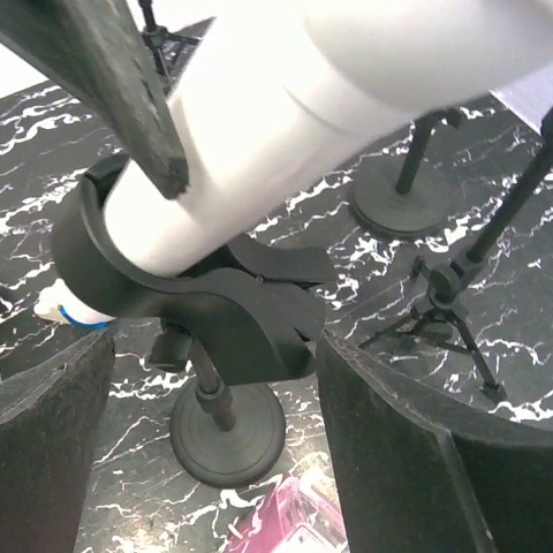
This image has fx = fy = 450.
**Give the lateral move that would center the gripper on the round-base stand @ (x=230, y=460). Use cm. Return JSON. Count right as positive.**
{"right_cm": 1.4}

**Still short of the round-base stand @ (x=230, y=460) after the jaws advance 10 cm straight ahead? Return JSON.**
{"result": false}

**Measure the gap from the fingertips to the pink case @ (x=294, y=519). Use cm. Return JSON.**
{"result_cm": 13.7}

